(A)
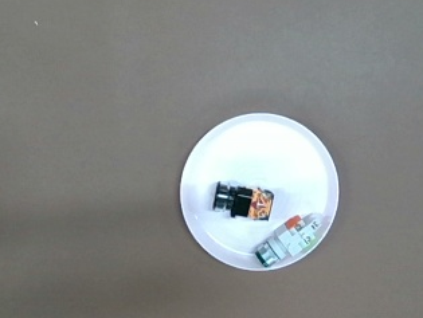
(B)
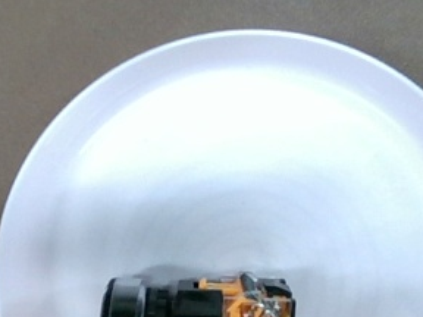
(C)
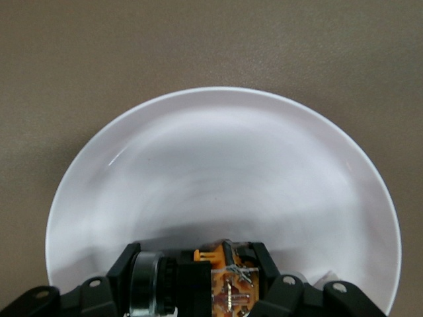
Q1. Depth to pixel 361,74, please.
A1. 13.3 cm

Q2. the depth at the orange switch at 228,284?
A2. 12.8 cm

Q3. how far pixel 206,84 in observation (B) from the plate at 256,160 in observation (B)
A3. 3.3 cm

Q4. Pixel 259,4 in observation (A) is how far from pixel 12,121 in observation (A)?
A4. 31.5 cm

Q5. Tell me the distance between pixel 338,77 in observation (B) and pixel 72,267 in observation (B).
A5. 12.1 cm

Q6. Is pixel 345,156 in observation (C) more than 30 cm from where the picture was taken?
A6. nope

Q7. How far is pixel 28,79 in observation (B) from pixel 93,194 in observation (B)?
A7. 4.8 cm

